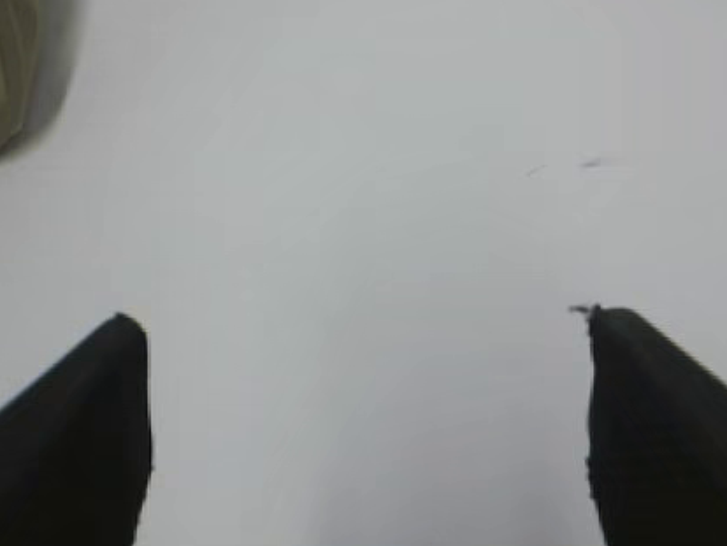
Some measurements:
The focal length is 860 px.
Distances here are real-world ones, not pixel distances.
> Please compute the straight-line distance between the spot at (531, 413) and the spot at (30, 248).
About 22.2 cm.
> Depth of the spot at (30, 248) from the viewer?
About 37.7 cm.
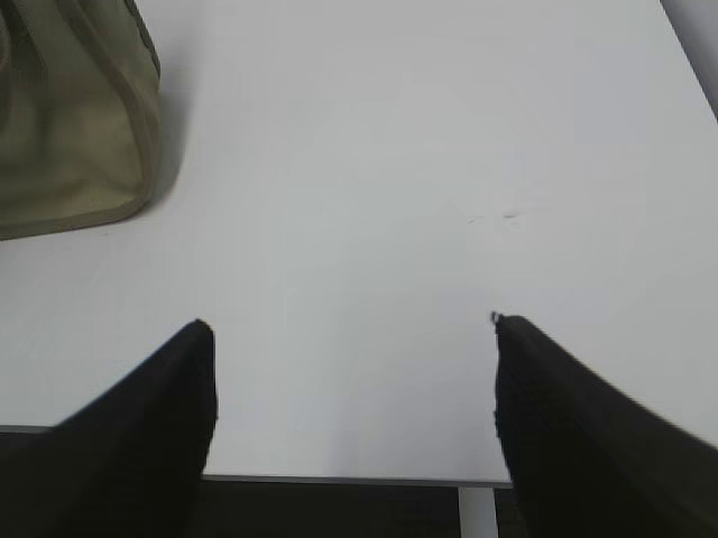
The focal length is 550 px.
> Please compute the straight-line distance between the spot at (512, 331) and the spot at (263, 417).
About 24.5 cm.
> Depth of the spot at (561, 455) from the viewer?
About 8.6 cm.
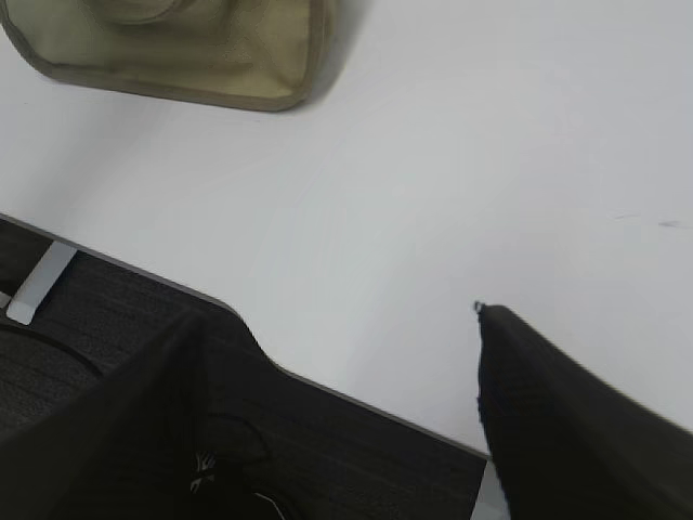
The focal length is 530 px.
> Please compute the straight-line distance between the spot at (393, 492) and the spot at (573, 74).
About 72.6 cm.
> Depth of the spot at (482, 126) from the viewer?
About 38.5 cm.
